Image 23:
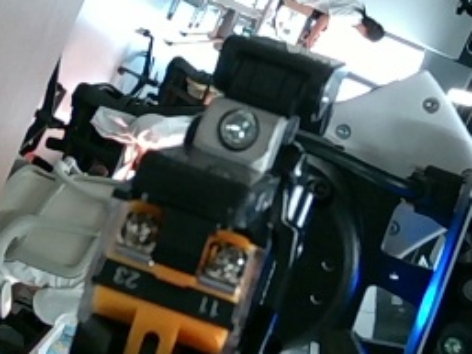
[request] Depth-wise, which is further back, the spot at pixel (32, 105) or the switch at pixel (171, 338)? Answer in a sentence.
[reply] In terms of distance to the camera, between the spot at pixel (32, 105) and the switch at pixel (171, 338) the larger belongs to the spot at pixel (32, 105).
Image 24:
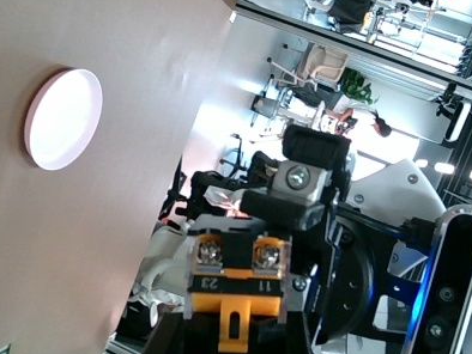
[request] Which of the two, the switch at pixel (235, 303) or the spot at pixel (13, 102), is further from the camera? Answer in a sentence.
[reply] Between the switch at pixel (235, 303) and the spot at pixel (13, 102), the more distant from the lens is the spot at pixel (13, 102).
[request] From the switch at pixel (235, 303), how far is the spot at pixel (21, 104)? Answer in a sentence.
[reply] The segment joining the switch at pixel (235, 303) and the spot at pixel (21, 104) has a length of 0.687 metres.
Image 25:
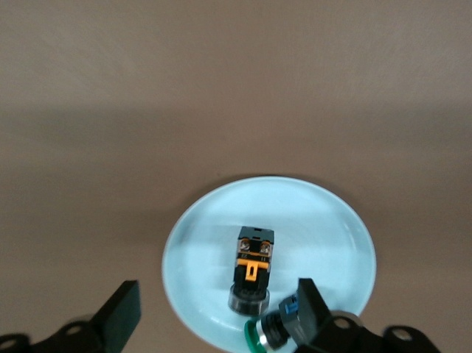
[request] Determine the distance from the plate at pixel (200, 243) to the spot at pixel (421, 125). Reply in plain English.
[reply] Straight-line distance, the plate at pixel (200, 243) to the spot at pixel (421, 125): 0.217 metres.
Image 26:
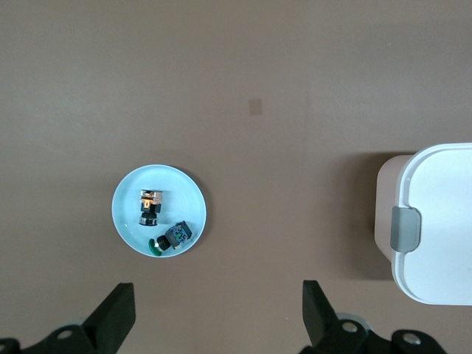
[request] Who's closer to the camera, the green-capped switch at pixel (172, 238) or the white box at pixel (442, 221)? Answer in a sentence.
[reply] The nearer to the camera, of the green-capped switch at pixel (172, 238) and the white box at pixel (442, 221), is the white box.
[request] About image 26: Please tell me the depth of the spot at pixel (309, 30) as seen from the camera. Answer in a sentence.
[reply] Seen from the camera, the spot at pixel (309, 30) lies at a depth of 0.513 metres.
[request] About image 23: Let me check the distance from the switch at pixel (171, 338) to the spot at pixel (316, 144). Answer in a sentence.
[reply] The vector from the switch at pixel (171, 338) to the spot at pixel (316, 144) has a length of 0.146 metres.
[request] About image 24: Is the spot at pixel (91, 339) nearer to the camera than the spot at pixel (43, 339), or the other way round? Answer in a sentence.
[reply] When the spot at pixel (43, 339) and the spot at pixel (91, 339) are compared by distance to the camera, the closer is the spot at pixel (43, 339).
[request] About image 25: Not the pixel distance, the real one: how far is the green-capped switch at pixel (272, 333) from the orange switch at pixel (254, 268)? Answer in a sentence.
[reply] In the real scene, the green-capped switch at pixel (272, 333) and the orange switch at pixel (254, 268) are separated by 0.081 metres, point to point.
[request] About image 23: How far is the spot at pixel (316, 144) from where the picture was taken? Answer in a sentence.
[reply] The camera sees the spot at pixel (316, 144) at a depth of 0.258 metres.
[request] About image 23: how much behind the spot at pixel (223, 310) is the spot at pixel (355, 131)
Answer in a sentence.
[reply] The depth of the spot at pixel (355, 131) minus the depth of the spot at pixel (223, 310) comes out to 0.159 metres.
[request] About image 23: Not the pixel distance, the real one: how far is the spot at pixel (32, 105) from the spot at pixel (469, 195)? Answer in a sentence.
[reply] The distance separating the spot at pixel (32, 105) and the spot at pixel (469, 195) is roughly 1.321 metres.
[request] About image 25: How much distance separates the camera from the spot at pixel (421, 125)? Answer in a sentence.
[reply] The depth of the spot at pixel (421, 125) is 0.233 metres.
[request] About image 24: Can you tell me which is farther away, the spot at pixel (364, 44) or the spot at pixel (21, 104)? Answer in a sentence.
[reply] Of the pair the spot at pixel (364, 44) and the spot at pixel (21, 104), the one farther out is the spot at pixel (364, 44).
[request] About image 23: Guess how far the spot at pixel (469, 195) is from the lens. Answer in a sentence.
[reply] The photo places the spot at pixel (469, 195) at a depth of 0.237 metres.
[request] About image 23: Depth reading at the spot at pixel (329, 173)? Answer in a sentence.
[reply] The photo places the spot at pixel (329, 173) at a depth of 0.253 metres.
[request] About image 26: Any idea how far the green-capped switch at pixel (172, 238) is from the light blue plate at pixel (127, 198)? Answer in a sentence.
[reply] Measured point to point, the green-capped switch at pixel (172, 238) and the light blue plate at pixel (127, 198) are 0.122 metres apart.
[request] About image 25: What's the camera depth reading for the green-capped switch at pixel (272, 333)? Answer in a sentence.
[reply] The z-distance from the camera to the green-capped switch at pixel (272, 333) is 0.263 metres.
